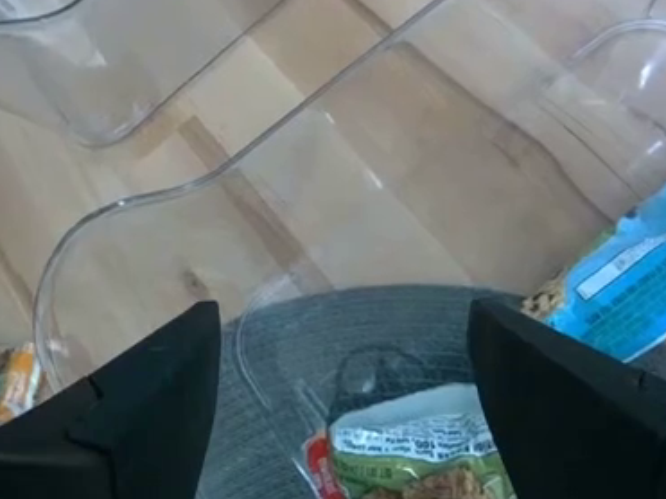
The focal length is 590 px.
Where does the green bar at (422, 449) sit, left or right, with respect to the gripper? Right.
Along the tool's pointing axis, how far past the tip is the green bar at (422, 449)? 5.9 cm.
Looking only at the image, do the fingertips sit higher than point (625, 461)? Yes.
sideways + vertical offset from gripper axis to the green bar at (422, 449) Right: 2.9 cm and down: 7.9 cm.
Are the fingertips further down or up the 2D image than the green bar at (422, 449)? Up.
